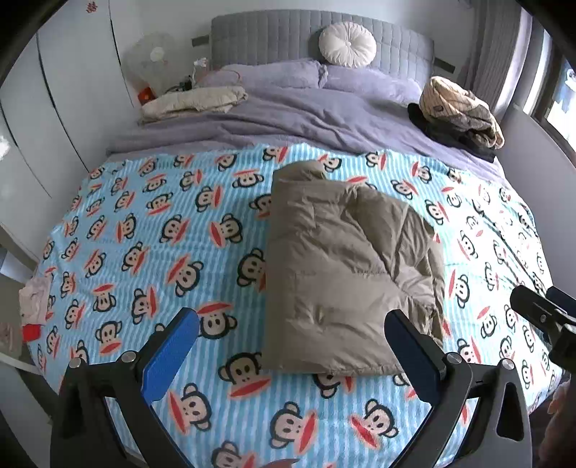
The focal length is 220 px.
### Find the distance between pixel (259, 194) and the camera. Round it. Use a full sentence.
The distance from the camera to pixel (259, 194) is 51 cm.

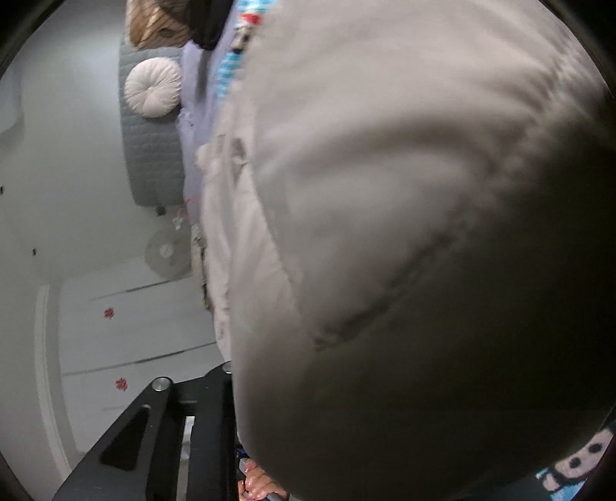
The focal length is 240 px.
### Find the distance between pixel (127, 253) and the camera. Round it. Use a full sentence.
The distance from the camera to pixel (127, 253) is 196 cm.

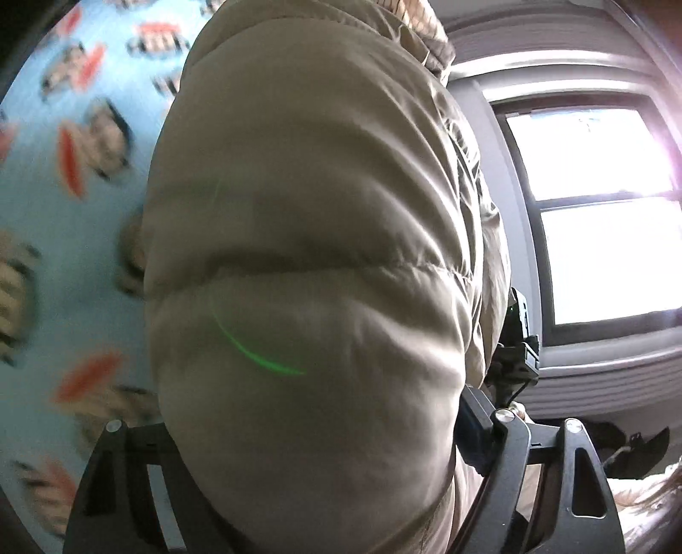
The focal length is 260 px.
### Find the distance between pixel (362, 209) and the camera. Round it. Use a full sentence.
The distance from the camera to pixel (362, 209) is 5 cm.

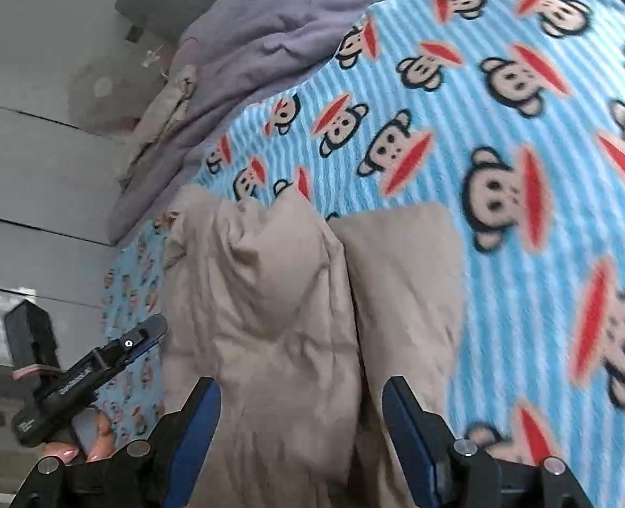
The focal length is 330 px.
### Find the distance between pixel (91, 119) and the camera. Round it. Use a full sentence.
The distance from the camera to pixel (91, 119) is 160 cm.

